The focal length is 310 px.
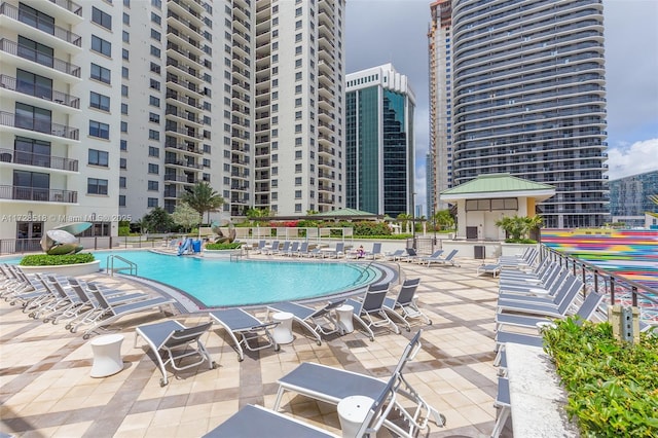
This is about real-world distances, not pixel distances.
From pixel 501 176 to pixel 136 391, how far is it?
1064 inches

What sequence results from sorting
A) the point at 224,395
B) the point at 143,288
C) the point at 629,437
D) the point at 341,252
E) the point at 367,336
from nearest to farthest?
the point at 629,437, the point at 224,395, the point at 367,336, the point at 143,288, the point at 341,252

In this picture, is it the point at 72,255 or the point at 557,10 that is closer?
the point at 72,255

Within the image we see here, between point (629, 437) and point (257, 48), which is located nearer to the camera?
point (629, 437)

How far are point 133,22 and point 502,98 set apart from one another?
78.0m

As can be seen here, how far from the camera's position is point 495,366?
4570 mm

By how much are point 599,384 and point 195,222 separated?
4273 centimetres

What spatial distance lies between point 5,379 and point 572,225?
3431 inches

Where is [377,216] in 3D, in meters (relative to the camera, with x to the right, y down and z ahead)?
(4.31, -0.23, 27.64)

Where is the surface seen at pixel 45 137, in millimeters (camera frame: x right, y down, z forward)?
(-22660, -6539, 25047)

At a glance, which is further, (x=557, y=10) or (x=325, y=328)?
(x=557, y=10)

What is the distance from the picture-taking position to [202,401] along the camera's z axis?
371 centimetres

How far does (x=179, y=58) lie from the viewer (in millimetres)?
44625

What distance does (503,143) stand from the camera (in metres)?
77.1

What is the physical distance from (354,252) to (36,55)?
2947cm

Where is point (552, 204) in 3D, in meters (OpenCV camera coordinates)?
(50.58, -3.37, 70.81)

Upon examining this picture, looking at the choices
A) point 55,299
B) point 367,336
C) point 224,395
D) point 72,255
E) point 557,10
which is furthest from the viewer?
point 557,10

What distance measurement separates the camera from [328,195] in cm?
5369

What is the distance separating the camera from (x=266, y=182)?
56.2 meters

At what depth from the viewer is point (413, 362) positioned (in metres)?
4.70

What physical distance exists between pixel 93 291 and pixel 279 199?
44796 mm

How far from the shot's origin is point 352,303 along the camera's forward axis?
6801mm

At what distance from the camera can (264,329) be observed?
5.79 meters
